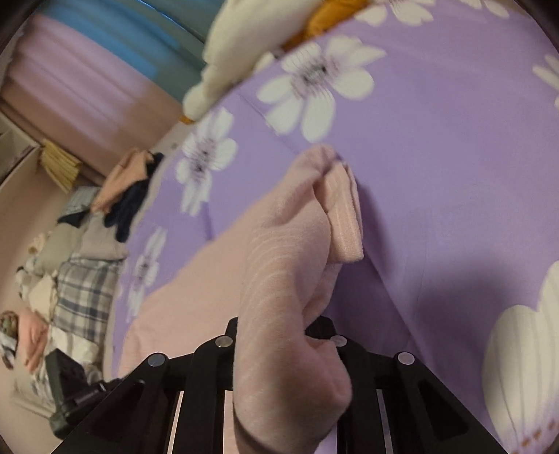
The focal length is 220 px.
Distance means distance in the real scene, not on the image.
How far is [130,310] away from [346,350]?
0.582 metres

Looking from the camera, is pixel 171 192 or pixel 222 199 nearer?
pixel 222 199

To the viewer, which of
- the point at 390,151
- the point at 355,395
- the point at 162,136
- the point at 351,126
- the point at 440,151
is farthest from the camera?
the point at 162,136

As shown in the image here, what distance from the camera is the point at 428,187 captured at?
0.446 feet

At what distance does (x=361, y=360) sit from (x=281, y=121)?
0.332 metres

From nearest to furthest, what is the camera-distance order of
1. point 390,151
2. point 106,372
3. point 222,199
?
point 390,151
point 222,199
point 106,372

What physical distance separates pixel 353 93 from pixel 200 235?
30.8 cm

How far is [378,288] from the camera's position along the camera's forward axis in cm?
13.0

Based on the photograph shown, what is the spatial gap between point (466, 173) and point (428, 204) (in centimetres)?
4.2

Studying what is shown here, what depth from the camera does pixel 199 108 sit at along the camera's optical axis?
688mm

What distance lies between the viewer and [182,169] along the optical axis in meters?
0.522

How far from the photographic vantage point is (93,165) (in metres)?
1.163

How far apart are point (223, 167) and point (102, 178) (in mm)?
1520

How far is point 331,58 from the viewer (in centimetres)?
29.7

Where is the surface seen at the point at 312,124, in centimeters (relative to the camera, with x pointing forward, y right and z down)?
(27.2, 4.3, -13.5)

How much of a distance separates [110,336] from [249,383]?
805 mm

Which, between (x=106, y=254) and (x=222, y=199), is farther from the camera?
(x=106, y=254)

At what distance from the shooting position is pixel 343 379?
55mm

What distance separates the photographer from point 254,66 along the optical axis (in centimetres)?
48.2

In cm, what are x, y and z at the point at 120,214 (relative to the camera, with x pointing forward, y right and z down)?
(64.9, -56.0, -5.4)

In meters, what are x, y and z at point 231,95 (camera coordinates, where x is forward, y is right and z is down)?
(0.441, -0.107, -0.300)

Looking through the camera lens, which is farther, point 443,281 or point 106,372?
point 106,372

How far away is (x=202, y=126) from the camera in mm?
489
